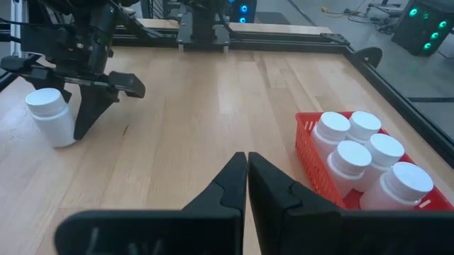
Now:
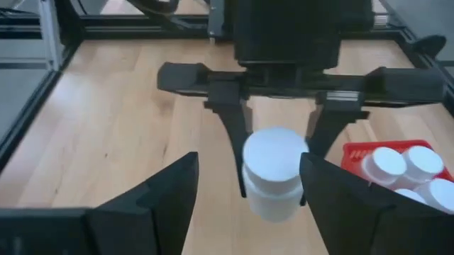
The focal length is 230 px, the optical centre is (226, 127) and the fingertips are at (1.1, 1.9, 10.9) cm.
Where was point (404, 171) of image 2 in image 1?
[349, 127]
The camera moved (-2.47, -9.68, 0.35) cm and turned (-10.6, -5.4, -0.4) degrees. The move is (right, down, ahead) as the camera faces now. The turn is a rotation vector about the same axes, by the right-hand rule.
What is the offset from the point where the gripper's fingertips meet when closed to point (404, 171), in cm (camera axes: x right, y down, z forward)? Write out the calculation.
Match in image 1: (349, 127)
Lens distortion: small
With the camera's turn undone = (349, 127) rotated by (10.6, 5.4, 0.4) degrees = (381, 84)
Shift in y = 84 − 171 = -87 px
Pixels from centre = 84 − 127 = -43 px
Depth = (focal length × move down − pixels from centre × move ahead) ÷ shift = (230 × (-9.68) − (-43) × 0.35) ÷ (-87) = (-2226.4 − (-15.05)) ÷ (-87) = -2211.35 ÷ (-87) = 25.4 cm
Right of the camera ≈ 20.0 cm
Down from the camera ≈ 4.9 cm
Offset = (right, down, depth) − fingertips = (20.0, 4.9, 25.4) − (1.1, 1.9, 10.9) = (18.9, 3.0, 14.5) cm
Would the fingertips close on that exact spot? no
